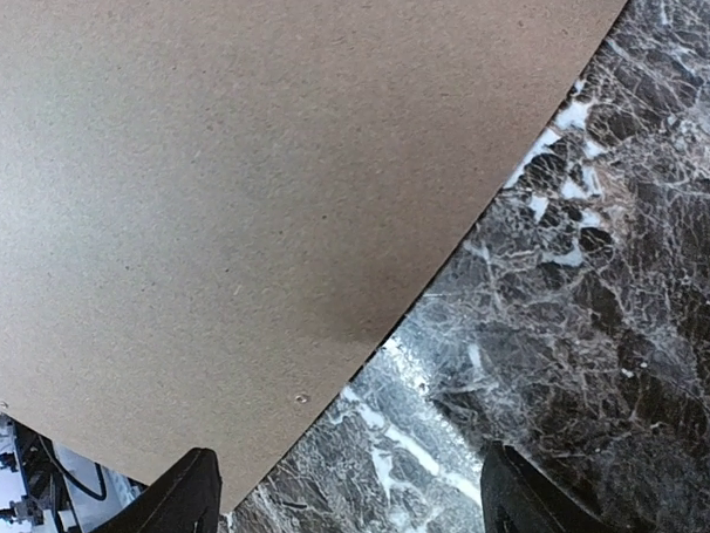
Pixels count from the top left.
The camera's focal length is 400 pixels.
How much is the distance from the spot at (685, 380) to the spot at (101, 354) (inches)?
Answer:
7.7 in
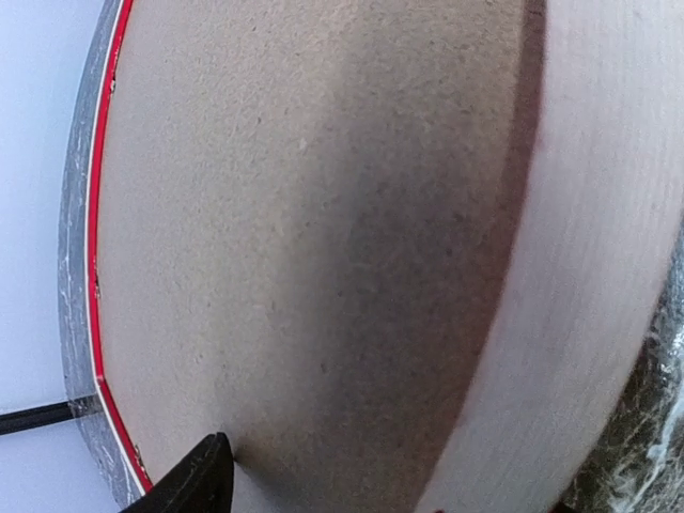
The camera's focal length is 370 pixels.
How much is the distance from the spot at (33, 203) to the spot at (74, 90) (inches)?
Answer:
7.2 in
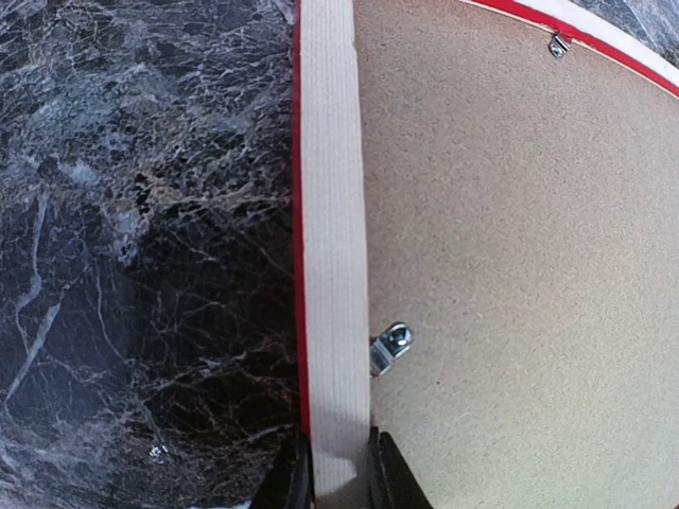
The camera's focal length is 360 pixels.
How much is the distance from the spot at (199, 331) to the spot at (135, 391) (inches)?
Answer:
1.1 in
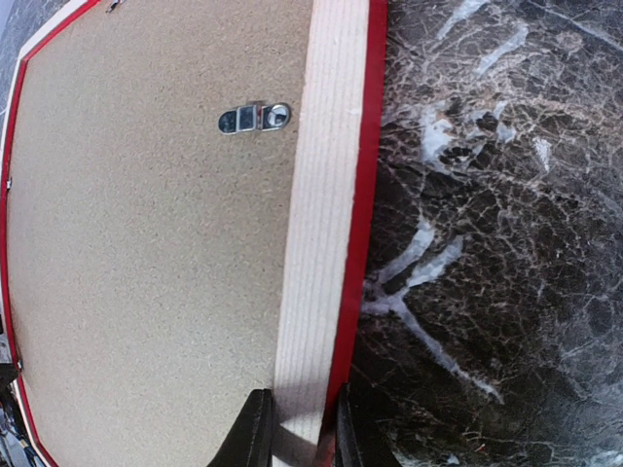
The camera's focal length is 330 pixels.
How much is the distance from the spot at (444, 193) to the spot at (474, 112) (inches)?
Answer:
1.0 in
